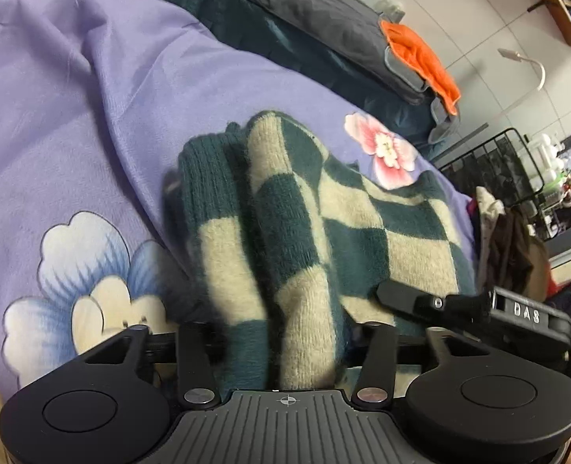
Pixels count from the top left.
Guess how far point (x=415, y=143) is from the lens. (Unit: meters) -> 0.766 m.
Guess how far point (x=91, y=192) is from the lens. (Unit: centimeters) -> 14.6 cm.
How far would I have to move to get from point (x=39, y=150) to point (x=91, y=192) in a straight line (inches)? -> 1.9 in.
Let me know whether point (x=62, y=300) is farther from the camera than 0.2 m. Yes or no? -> No.
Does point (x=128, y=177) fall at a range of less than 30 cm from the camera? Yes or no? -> Yes.
